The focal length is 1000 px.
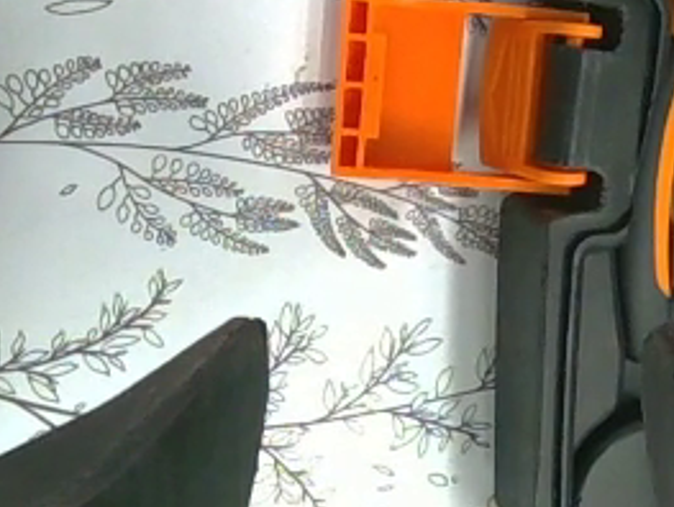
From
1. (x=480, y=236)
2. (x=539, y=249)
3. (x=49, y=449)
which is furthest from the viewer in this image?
(x=480, y=236)

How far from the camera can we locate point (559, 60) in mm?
181

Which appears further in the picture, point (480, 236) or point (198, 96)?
point (480, 236)

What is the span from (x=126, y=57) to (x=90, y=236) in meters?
0.034

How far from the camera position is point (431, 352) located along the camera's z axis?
0.220 m

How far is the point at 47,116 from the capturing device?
0.185 m

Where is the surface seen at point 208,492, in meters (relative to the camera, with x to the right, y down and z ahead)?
(-0.015, 0.028, 0.122)

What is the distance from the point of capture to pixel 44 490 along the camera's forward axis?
0.295 ft

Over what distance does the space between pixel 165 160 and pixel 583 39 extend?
82 millimetres

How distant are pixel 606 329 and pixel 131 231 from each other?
0.312 feet

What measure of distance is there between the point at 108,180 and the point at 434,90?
0.210ft

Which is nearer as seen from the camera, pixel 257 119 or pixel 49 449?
pixel 49 449

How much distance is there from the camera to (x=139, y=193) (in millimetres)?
193

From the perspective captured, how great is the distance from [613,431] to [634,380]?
1.3 cm

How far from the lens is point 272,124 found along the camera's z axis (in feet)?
0.647

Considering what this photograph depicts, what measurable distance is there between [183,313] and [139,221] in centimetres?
2.0

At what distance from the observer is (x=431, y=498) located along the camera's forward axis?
0.752ft

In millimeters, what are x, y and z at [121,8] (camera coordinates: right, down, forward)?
(-38, -44, 184)

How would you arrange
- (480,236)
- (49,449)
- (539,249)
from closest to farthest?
1. (49,449)
2. (539,249)
3. (480,236)

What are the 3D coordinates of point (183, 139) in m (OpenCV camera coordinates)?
(-0.028, -0.022, 0.193)

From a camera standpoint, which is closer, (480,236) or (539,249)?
(539,249)

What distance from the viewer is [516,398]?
0.207m

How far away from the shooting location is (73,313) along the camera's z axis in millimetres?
195
